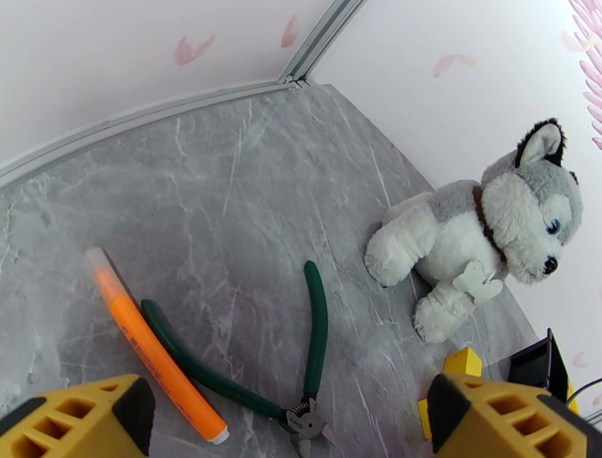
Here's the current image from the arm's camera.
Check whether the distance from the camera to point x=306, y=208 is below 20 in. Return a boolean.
True
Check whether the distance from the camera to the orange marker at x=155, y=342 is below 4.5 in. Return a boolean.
False
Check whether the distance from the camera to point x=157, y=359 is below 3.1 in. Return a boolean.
False
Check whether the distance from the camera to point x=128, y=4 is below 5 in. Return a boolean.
False
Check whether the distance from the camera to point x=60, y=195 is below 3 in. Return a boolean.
False
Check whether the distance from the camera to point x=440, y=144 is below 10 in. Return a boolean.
False
